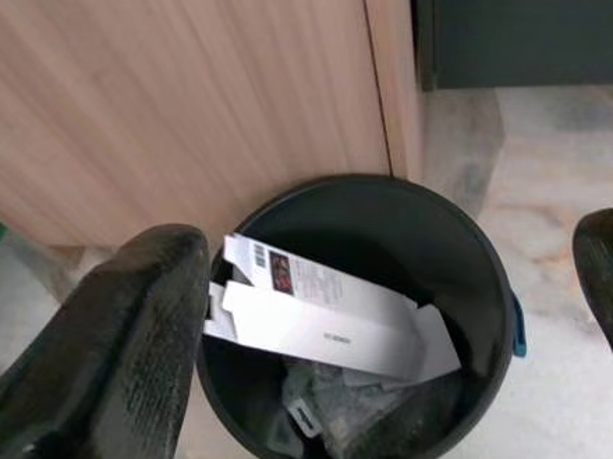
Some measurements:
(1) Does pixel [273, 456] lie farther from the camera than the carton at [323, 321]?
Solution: No.
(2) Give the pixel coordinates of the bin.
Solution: [498, 305]
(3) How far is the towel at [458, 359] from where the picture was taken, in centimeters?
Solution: Towel not visible.
